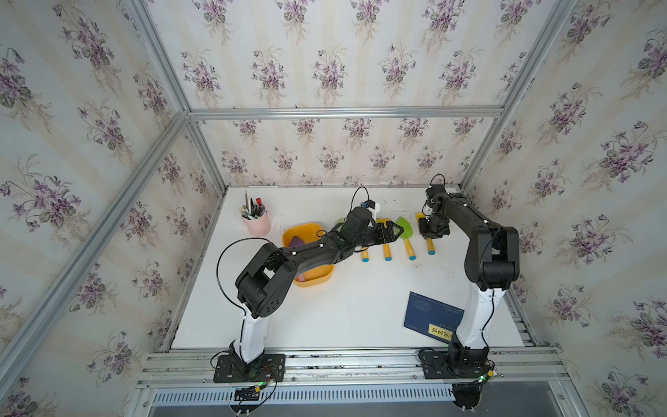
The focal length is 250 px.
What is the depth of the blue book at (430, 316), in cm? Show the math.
Opposite edges: (425, 333), (436, 299)
True size ≈ 12.3 cm
Size in the image = √((436 − 425)² + (333 − 299)²) = 36 px
Distance = focal length × true size ÷ size in the image = 250 × 12.3 ÷ 36 = 85.4 cm
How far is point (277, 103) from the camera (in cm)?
95.9
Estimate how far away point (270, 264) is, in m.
0.559
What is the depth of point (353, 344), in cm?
79.5
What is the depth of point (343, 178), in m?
1.235
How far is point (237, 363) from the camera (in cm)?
63.6
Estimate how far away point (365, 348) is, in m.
0.804
